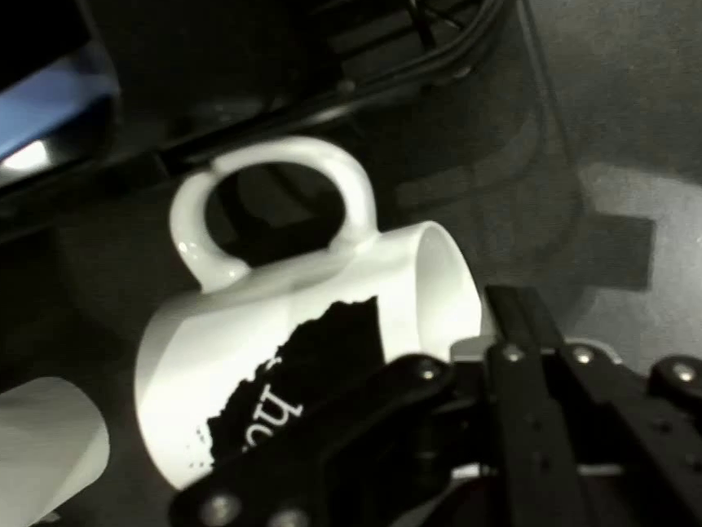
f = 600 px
Looking at point (92,394) and point (467,156), the camera sits closer to point (467,156).
Measured from the camera, point (564,45) is 0.215 m away.
The distance between the lens and point (493,396) is 0.104 m.
